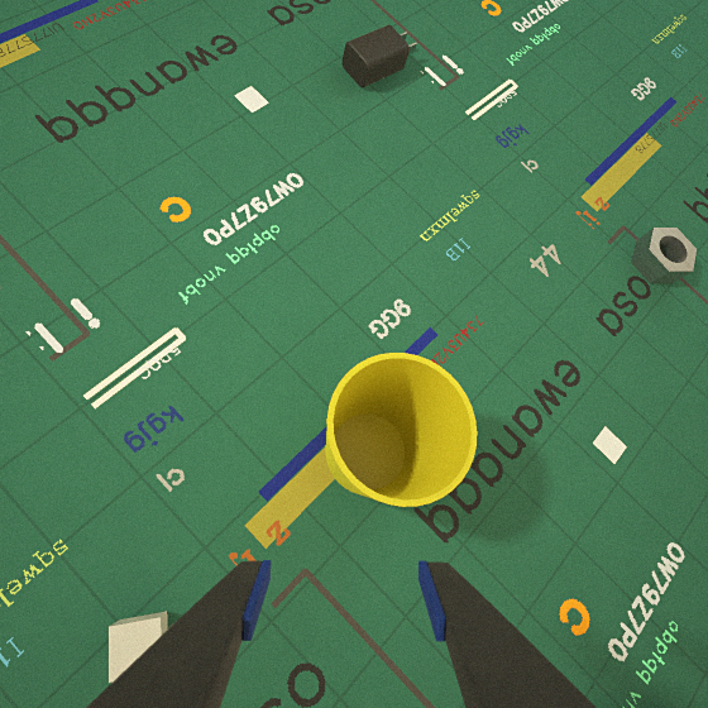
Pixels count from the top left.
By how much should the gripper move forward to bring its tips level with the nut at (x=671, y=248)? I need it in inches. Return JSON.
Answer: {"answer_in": 11.6}
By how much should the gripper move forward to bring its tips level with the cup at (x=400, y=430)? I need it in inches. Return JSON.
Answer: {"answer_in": 7.9}
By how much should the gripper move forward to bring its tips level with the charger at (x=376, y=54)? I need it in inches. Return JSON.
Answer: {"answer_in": 11.4}
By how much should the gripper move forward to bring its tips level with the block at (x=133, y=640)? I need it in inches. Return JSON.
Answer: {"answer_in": 4.7}
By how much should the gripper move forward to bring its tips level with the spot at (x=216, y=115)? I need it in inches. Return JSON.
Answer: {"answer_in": 10.7}
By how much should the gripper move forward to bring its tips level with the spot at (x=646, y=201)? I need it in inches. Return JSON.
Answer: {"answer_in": 12.7}
